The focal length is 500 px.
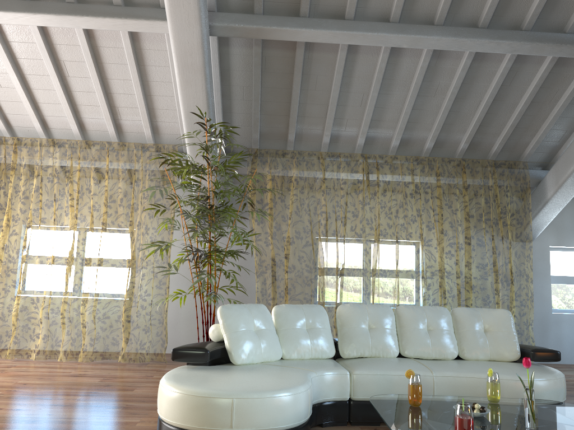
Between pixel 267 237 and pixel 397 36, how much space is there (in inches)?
319

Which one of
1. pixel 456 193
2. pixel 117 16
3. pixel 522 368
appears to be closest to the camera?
pixel 522 368

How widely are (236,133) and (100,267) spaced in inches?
620

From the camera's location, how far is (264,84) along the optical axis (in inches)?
212

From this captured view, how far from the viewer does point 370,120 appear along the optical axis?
18.8ft

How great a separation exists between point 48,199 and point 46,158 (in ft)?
3.70

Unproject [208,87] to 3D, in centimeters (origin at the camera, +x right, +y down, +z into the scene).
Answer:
(-74, -121, 472)

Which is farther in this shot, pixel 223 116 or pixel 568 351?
pixel 568 351

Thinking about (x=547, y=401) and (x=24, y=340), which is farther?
(x=24, y=340)

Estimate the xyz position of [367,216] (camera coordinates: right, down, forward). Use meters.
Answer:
(1.92, 0.05, 11.80)

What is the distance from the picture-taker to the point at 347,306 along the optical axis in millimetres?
4028

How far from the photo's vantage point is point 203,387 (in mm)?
2658

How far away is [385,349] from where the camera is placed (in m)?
3.84

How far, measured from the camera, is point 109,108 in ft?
18.6

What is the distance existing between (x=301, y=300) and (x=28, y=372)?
713 cm

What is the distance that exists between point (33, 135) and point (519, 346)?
5.74 metres

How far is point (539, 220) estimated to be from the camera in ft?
21.4

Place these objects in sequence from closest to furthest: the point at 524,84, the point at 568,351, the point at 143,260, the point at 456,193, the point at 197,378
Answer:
the point at 197,378, the point at 524,84, the point at 568,351, the point at 456,193, the point at 143,260

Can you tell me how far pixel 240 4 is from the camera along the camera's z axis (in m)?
4.62

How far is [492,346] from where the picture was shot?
3.93m

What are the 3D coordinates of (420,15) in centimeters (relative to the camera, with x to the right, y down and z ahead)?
(126, -189, 469)

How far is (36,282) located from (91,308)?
1651 mm
